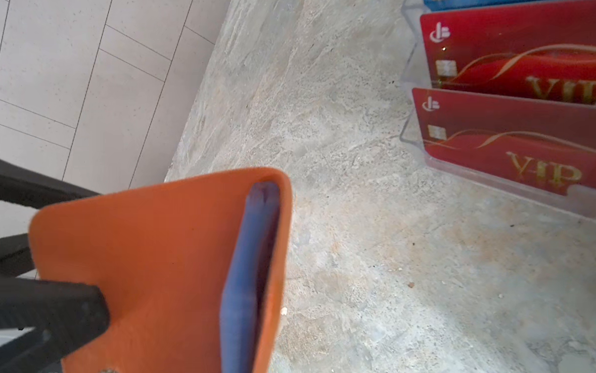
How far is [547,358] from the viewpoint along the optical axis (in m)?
0.172

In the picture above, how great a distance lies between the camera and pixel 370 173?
0.277m

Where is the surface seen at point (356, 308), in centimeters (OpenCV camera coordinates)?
(4.0, 8.5, 24.6)

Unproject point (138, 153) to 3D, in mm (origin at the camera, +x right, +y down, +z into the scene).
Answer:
(-323, -61, 630)

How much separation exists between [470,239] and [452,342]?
0.055 m

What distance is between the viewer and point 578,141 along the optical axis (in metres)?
0.163

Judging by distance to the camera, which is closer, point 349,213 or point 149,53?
point 349,213

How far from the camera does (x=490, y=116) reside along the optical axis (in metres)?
0.185

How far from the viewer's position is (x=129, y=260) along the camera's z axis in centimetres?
8.8

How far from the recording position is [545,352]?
174 millimetres

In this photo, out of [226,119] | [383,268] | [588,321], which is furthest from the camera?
[226,119]

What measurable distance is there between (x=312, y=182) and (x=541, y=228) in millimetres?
168

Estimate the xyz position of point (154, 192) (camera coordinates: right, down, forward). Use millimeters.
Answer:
(-43, 2, 93)

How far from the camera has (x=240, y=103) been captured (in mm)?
468

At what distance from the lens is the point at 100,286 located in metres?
0.084

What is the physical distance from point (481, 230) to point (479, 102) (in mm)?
67

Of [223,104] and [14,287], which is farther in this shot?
[223,104]

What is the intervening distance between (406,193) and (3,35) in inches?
24.35

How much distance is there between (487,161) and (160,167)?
599mm

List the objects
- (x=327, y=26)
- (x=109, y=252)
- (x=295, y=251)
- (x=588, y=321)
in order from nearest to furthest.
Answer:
(x=109, y=252), (x=588, y=321), (x=295, y=251), (x=327, y=26)

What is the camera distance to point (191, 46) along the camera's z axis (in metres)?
0.632

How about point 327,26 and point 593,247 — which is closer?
point 593,247
